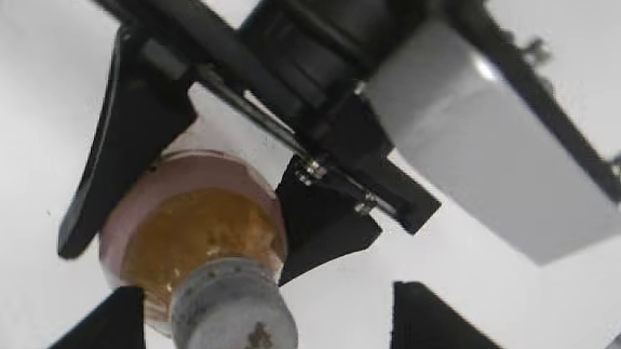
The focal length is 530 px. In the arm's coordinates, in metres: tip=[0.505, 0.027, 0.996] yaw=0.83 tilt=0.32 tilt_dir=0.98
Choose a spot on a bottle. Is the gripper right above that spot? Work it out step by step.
Bottle: pixel (200, 230)
Where the gripper would land: (256, 299)
Offset right in the picture ≈ -0.007 m
Offset up in the picture ≈ 0.006 m
Picture right, in the arm's axes = (cos(yaw), sin(yaw)) = (cos(0.83), sin(0.83)) = (0.675, 0.738)
Picture up, in the arm's axes = (-sin(yaw), cos(yaw)) = (-0.738, 0.675)
Move = offset right * picture right + offset up * picture up = -0.007 * (0.675, 0.738) + 0.006 * (-0.738, 0.675) = (-0.009, -0.001) m
Goal = tip + move = (0.505, 0.027) + (-0.009, -0.001) = (0.496, 0.026) m
Length of the move = sqrt((-0.009)^2 + (-0.001)^2) = 0.009 m
Lined up (within 0.02 m)? 0.009 < 0.02, so yes
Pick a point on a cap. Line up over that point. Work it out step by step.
Cap: pixel (234, 327)
Where the gripper would land: (256, 299)
Offset right in the picture ≈ -0.007 m
Offset up in the picture ≈ -0.005 m
Picture right, in the arm's axes = (cos(yaw), sin(yaw)) = (cos(0.83), sin(0.83)) = (0.675, 0.738)
Picture up, in the arm's axes = (-sin(yaw), cos(yaw)) = (-0.738, 0.675)
Move = offset right * picture right + offset up * picture up = -0.007 * (0.675, 0.738) + (-0.005) * (-0.738, 0.675) = (-0.001, -0.009) m
Goal = tip + move = (0.505, 0.027) + (-0.001, -0.009) = (0.504, 0.018) m
Length of the move = sqrt((-0.001)^2 + (-0.009)^2) = 0.009 m
Lined up already (within 0.02 m)? 0.009 < 0.02, so yes
